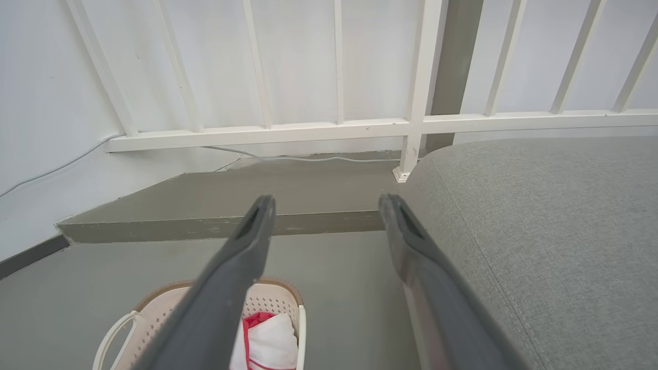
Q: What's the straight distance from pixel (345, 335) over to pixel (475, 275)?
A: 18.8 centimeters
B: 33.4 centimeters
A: B
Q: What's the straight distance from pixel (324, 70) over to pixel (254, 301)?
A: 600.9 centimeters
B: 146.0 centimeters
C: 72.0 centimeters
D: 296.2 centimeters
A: C
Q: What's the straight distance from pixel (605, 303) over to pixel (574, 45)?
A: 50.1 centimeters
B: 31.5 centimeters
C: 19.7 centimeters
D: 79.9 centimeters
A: D
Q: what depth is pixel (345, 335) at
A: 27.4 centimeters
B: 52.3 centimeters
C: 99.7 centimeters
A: B
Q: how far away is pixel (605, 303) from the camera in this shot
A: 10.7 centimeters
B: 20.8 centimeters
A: B
